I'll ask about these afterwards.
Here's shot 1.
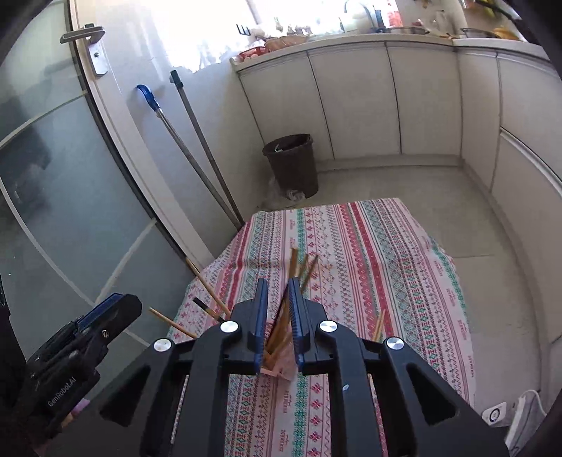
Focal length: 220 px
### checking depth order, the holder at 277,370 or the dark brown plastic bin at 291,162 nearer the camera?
The holder

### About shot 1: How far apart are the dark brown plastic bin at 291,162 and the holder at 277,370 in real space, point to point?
About 0.902 m

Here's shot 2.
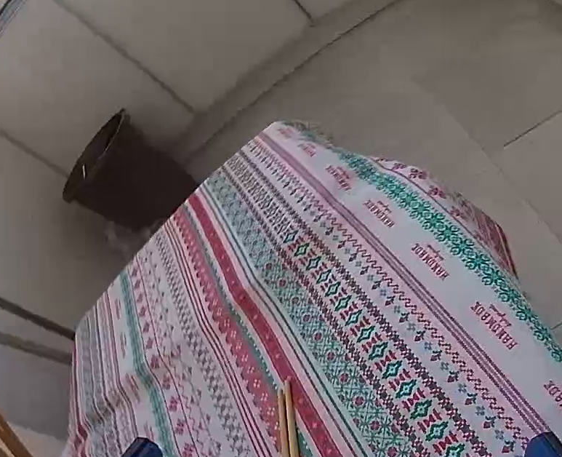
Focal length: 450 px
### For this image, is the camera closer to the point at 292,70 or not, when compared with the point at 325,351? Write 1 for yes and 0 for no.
0

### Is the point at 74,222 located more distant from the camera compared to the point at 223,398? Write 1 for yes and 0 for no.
1

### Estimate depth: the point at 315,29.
About 1.132 m

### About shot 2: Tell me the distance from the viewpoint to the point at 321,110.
About 1.026 m

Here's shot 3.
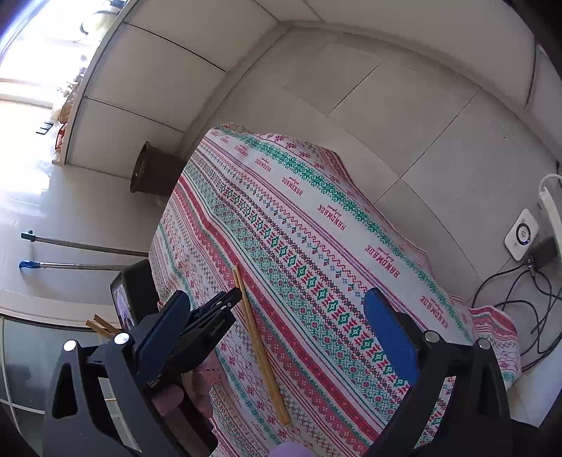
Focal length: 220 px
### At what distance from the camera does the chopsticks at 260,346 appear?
About 0.255 m

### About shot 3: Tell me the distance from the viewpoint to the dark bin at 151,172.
About 0.838 m

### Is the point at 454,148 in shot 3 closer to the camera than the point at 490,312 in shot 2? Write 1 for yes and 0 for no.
0

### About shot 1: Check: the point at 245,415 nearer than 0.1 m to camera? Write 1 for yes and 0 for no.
0

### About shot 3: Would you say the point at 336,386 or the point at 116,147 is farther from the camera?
The point at 116,147

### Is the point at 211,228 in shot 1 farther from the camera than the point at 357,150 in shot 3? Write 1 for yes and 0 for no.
1

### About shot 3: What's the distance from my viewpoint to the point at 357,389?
About 0.168 m

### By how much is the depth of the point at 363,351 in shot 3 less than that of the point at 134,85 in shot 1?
0.258 m

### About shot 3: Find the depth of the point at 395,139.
About 0.423 m

